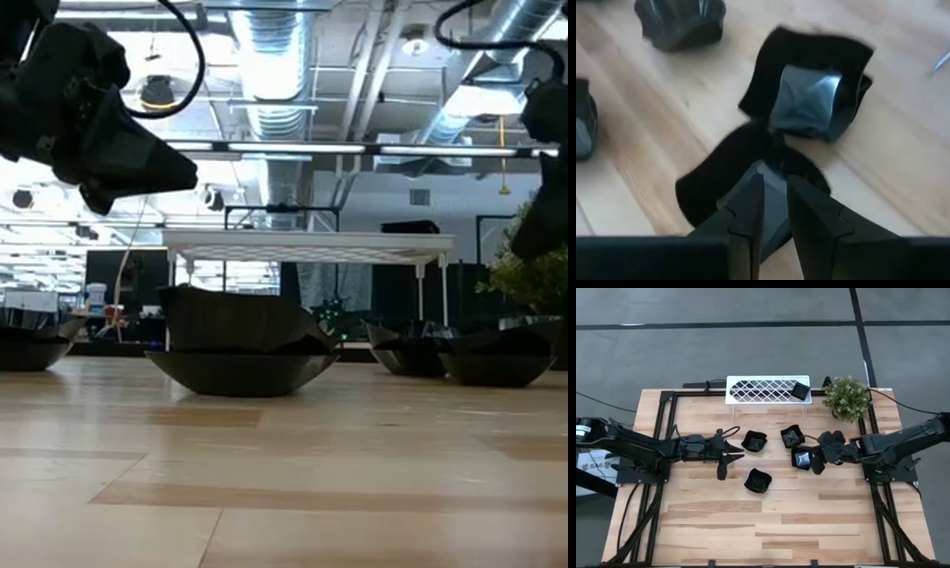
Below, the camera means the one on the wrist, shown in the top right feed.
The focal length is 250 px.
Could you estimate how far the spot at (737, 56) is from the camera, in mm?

Depth: 282 millimetres.

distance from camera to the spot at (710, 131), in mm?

The depth is 247 millimetres.

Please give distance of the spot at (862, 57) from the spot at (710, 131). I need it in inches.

5.8 inches or so.

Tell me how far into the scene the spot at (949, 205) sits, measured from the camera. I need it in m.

The camera is 0.198 metres from the spot at (949, 205).

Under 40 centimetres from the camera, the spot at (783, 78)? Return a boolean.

True

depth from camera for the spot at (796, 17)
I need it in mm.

I'd estimate 297 millimetres.

